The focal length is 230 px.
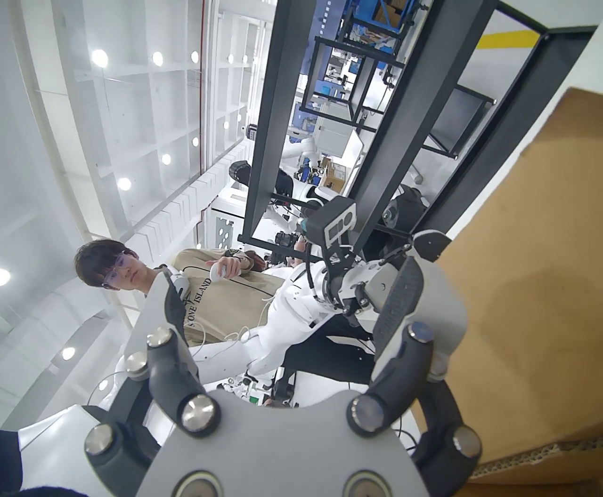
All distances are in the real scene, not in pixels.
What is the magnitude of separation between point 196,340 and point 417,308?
78.9 centimetres

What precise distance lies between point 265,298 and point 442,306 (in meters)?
0.767

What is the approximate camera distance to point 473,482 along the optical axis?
132 millimetres

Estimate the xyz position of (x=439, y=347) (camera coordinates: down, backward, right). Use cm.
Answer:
(3.3, -7.4, 4.8)

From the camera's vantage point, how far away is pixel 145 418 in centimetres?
6.8

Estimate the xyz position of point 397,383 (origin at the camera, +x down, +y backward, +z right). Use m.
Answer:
(0.037, -0.061, 0.028)

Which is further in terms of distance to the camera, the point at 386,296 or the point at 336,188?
the point at 336,188

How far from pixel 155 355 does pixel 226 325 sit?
73.0cm

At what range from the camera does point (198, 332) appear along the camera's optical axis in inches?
29.09

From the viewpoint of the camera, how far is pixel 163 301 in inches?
3.66

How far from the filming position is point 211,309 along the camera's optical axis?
776 mm

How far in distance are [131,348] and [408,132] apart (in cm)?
57.9

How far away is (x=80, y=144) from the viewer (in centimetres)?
282.7

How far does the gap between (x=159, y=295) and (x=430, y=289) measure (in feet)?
0.348

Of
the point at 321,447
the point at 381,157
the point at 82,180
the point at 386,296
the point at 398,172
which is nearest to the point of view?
the point at 321,447

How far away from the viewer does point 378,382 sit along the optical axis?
63 mm

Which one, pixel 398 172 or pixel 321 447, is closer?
pixel 321 447

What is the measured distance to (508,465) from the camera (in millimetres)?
113

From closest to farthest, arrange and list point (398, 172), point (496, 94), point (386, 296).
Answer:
point (386, 296), point (398, 172), point (496, 94)

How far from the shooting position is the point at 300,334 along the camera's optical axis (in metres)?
0.440

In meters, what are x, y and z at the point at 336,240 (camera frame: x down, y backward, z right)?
(-0.008, -0.285, 0.051)

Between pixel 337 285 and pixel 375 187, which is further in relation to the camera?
pixel 375 187

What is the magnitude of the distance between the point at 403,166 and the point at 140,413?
553 mm
